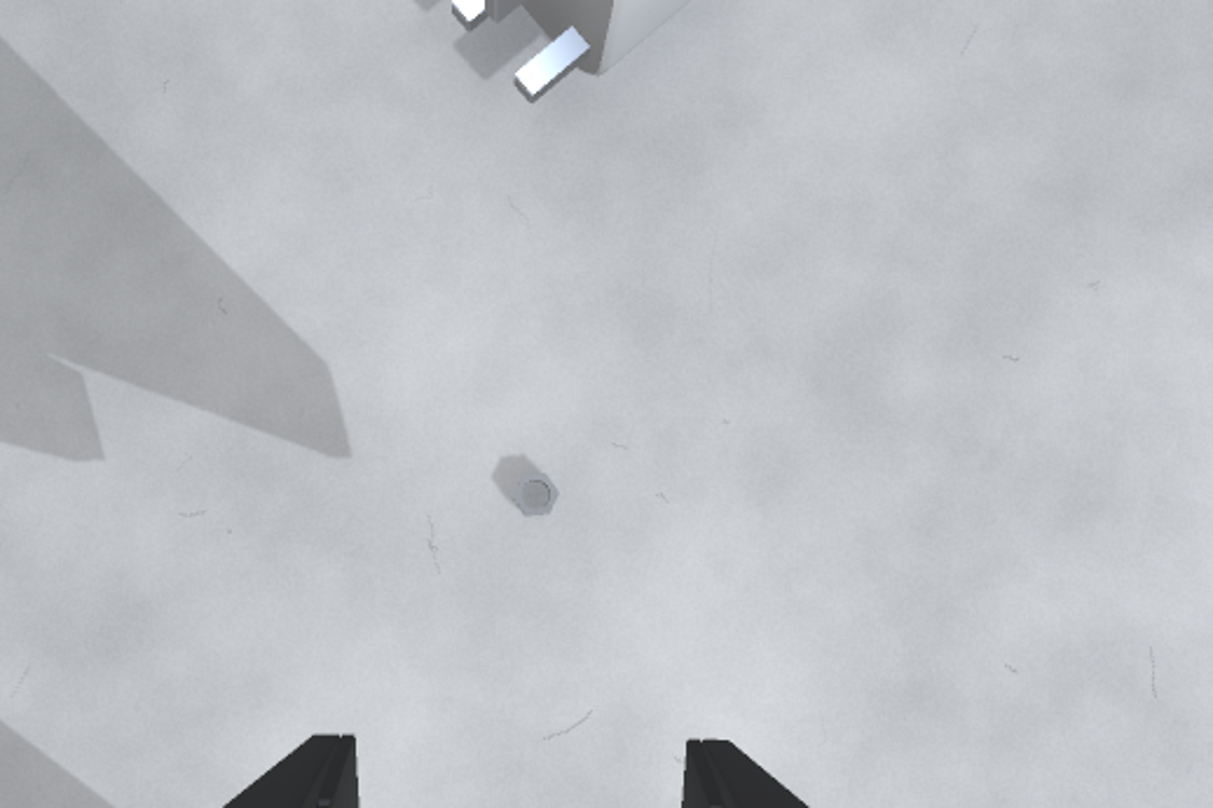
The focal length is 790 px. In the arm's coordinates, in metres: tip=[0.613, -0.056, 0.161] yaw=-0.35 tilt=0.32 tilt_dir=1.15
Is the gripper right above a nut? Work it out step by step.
Nut: at (551, 495)
Spot straight below the gripper: (513, 683)
Offset right in the picture ≈ 0.009 m
Offset up in the picture ≈ 0.045 m
Picture right, in the arm's axes = (cos(yaw), sin(yaw)) = (cos(-0.35), sin(-0.35)) = (0.939, -0.343)
Picture up, in the arm's axes = (-sin(yaw), cos(yaw)) = (0.343, 0.939)
Move = offset right * picture right + offset up * picture up = 0.009 * (0.939, -0.343) + 0.045 * (0.343, 0.939) = (0.024, 0.039) m
Target = tip + move = (0.613, -0.056) + (0.024, 0.039) = (0.637, -0.017) m
Distance to move = sqrt(0.024^2 + 0.039^2) = 0.046 m
Lined up (within 0.02 m)? 0.046 >= 0.02, so no
